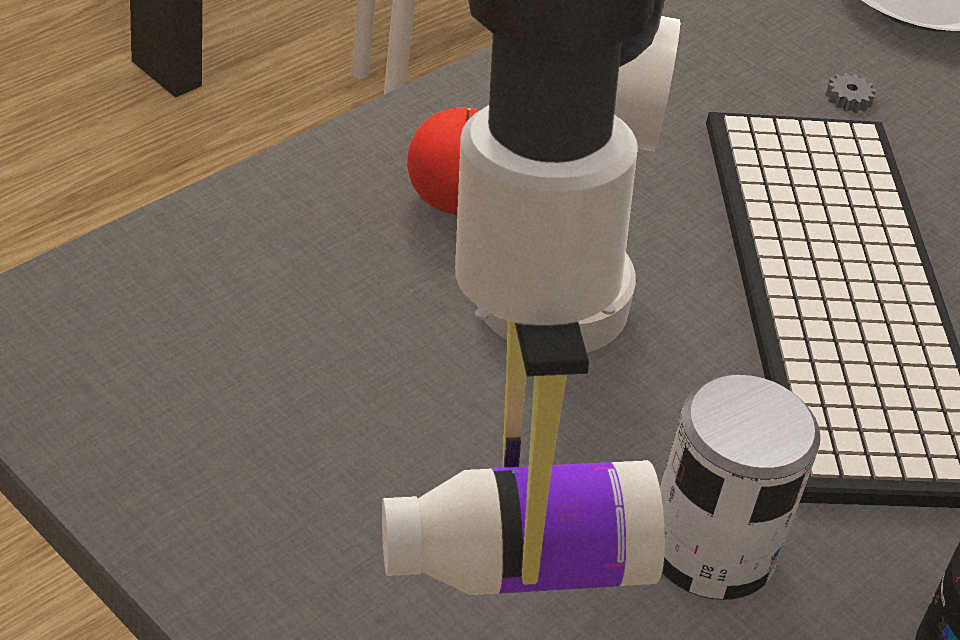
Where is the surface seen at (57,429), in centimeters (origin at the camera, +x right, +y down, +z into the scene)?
(-24.2, 6.3, 102.7)

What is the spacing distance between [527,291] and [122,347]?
1.765 ft

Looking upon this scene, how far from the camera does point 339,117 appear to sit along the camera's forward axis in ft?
4.145

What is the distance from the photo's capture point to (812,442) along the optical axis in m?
0.935

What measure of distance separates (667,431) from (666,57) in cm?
23.2

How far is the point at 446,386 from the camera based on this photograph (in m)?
1.087

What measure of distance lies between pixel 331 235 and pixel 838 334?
0.332 metres

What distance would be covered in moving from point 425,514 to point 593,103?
196 millimetres

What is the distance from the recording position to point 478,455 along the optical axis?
105.0 centimetres

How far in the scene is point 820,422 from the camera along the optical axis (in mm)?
1077

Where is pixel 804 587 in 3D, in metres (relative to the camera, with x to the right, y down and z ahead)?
(0.182, 0.150, 1.006)

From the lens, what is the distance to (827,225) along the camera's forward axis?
1212 millimetres

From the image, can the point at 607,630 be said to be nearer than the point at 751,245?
Yes

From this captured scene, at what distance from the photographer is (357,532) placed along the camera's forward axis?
3.275 ft

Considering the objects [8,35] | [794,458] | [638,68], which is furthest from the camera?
[8,35]

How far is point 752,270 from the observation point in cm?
117.5

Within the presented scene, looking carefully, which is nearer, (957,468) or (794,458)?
(794,458)
